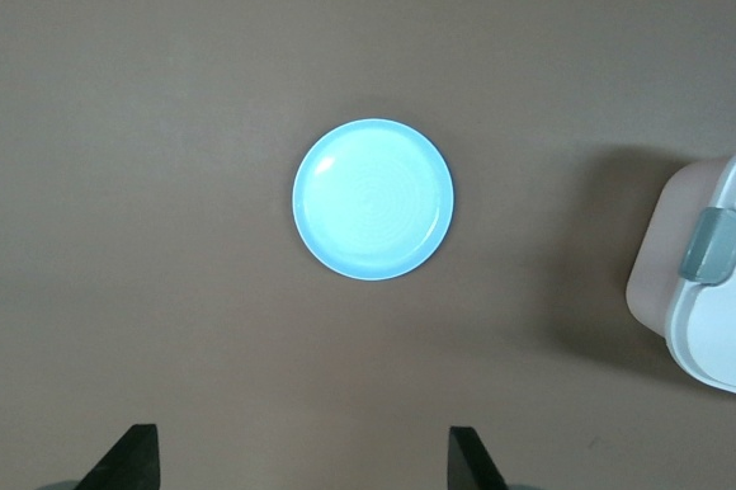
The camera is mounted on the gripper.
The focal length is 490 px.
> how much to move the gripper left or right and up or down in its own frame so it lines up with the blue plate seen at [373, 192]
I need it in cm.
5.6 right / 11.5 up
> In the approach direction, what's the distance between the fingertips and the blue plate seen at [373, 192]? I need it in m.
0.429
